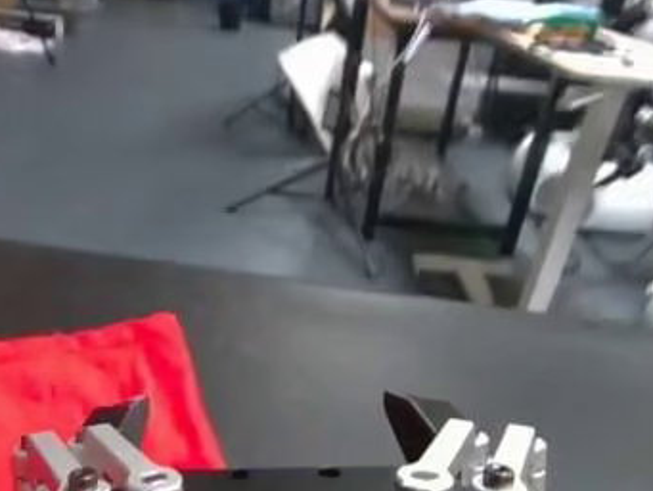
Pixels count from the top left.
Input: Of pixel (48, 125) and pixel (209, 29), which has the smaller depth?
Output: pixel (48, 125)
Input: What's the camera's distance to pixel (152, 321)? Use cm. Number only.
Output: 33
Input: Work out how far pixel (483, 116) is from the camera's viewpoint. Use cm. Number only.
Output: 371
